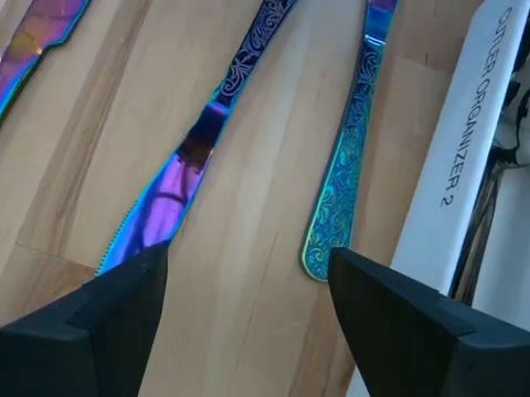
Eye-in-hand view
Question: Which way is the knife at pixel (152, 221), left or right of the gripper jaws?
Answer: left

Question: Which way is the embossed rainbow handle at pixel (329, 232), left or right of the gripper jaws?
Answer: right

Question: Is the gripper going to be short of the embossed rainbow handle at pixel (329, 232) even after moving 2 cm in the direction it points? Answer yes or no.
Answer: yes

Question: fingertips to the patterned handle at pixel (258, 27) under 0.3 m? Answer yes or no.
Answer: yes

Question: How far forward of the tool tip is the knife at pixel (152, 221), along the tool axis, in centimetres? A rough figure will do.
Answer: approx. 3 cm

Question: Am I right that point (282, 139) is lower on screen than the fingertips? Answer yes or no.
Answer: no

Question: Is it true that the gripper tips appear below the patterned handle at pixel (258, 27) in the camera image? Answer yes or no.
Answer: yes

